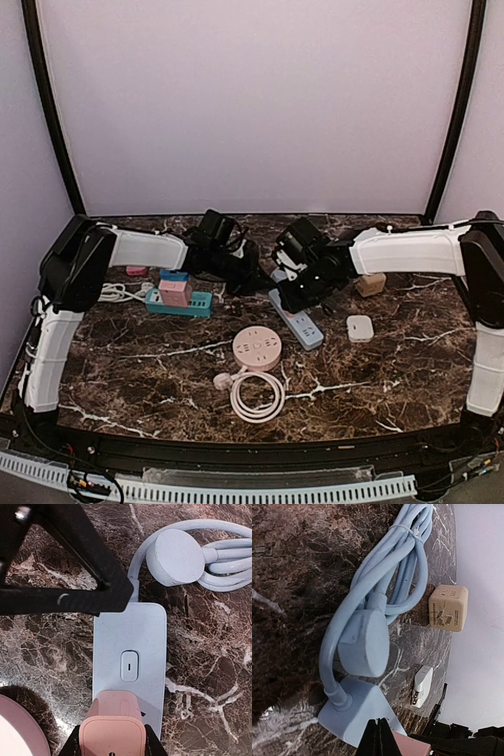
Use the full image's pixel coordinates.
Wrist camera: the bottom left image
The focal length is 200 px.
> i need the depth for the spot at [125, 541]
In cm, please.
14.6cm.
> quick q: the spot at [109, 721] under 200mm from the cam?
Yes.
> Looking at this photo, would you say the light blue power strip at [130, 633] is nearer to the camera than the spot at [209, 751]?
Yes.
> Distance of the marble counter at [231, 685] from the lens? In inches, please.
5.6in.
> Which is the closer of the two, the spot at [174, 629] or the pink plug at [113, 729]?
The pink plug at [113, 729].
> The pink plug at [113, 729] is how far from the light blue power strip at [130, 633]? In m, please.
0.057m.
